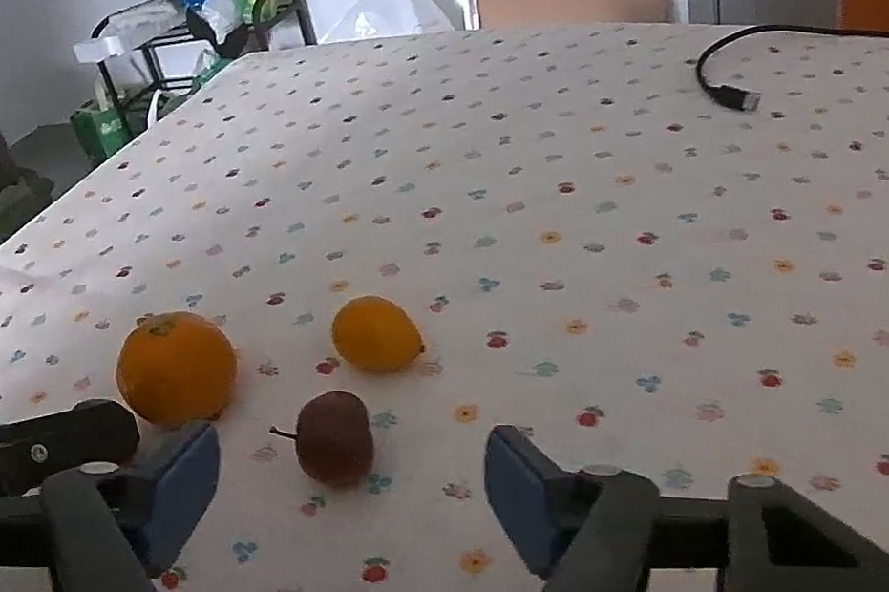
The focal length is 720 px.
Query: Does the small orange at (374, 335) measure wider than 4cm across?
A) No
B) Yes
Result: A
Query: Does the width of the dark brown fruit exceed 1cm?
A) No
B) Yes
Result: B
Query: What's the camera depth reading for the dark brown fruit?
A) 19.0cm
B) 6.7cm
C) 11.3cm
Result: A
Query: How far back from the lens is the small orange at (374, 335)?
A) 43.2cm
B) 22.3cm
Result: B
Query: Please compute the straight-line distance between the large orange at (178, 366) and the dark brown fruit at (331, 426).
A) 25.7cm
B) 12.0cm
C) 5.6cm
Result: C
